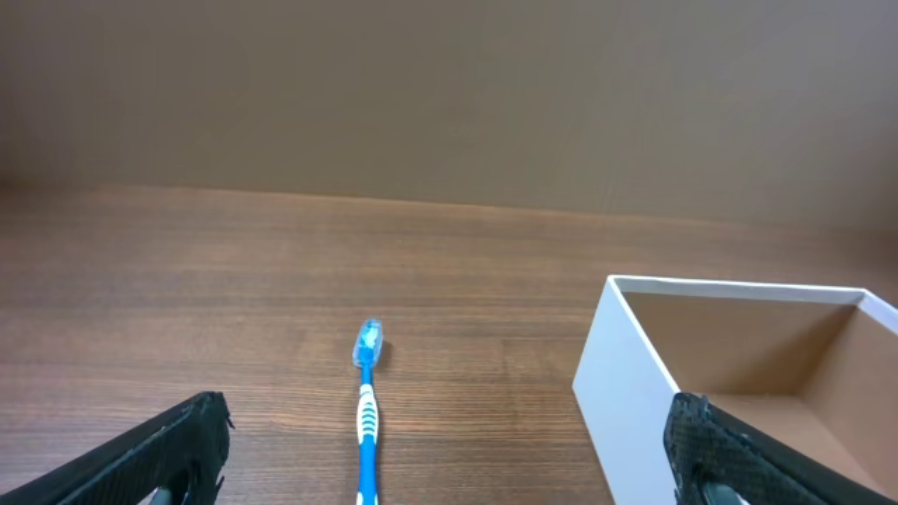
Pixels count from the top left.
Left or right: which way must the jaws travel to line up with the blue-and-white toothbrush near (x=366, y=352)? Left.
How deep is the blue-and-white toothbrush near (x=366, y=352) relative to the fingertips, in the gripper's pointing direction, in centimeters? 19.9 centimeters.
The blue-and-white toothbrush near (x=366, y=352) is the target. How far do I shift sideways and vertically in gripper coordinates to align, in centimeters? 6.1 centimeters to the left; 14.1 centimeters down.
